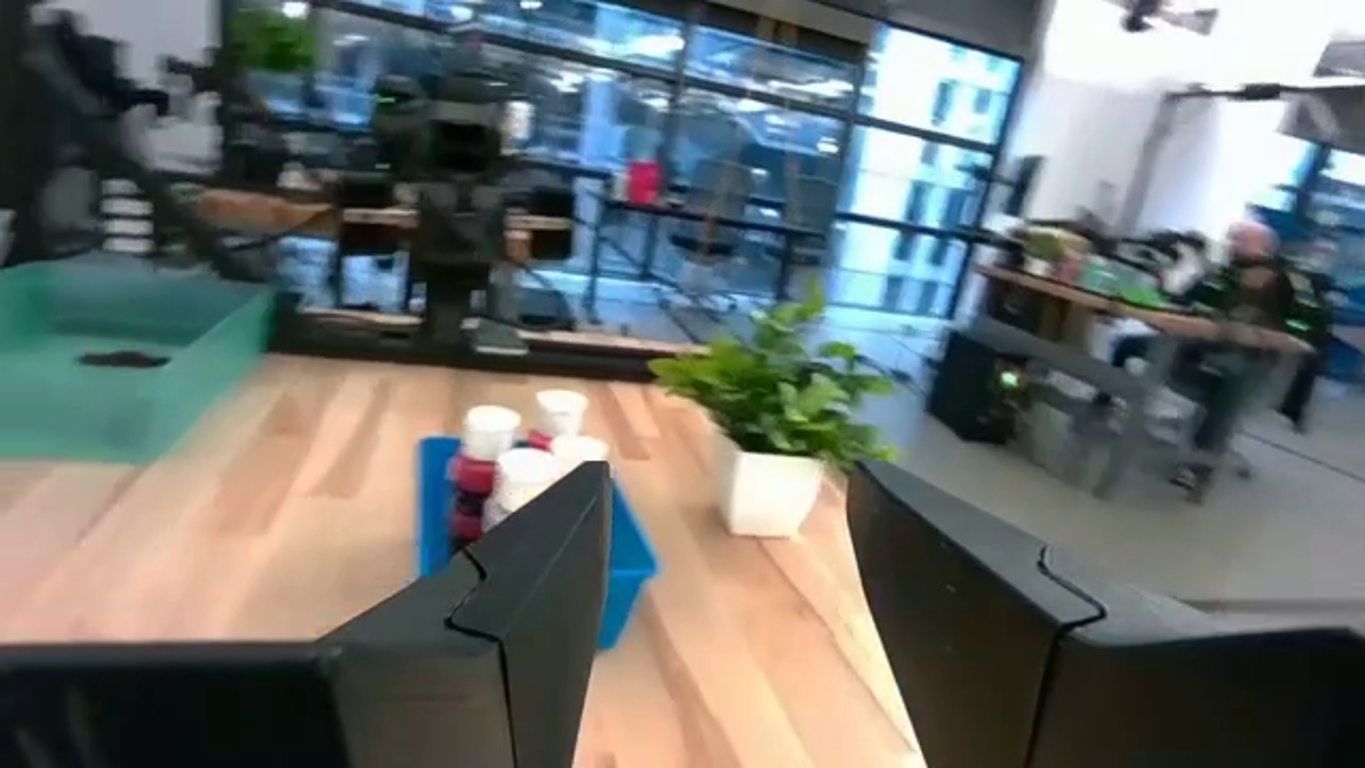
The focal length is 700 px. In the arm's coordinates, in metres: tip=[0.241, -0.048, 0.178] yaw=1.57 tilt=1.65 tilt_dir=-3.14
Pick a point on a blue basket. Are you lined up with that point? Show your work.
Blue basket: pixel (632, 566)
Where the gripper would land if lowered vertically: below the image
Offset right in the image: about -0.014 m
Offset up in the image: about 0.220 m
Image right, in the arm's axes = (cos(yaw), sin(yaw)) = (cos(1.57), sin(1.57)) = (0.001, 1.000)
Image up, in the arm's axes = (-sin(yaw), cos(yaw)) = (-1.000, 0.001)
Move = offset right * image right + offset up * image up = -0.014 * (0.001, 1.000) + 0.220 * (-1.000, 0.001) = (-0.220, -0.014) m
Goal = tip + move = (0.241, -0.048) + (-0.220, -0.014) = (0.021, -0.062) m
Distance to move = sqrt((-0.220)^2 + (-0.014)^2) = 0.220 m
Lined up (within 0.02 m)? 0.220 >= 0.02, so no
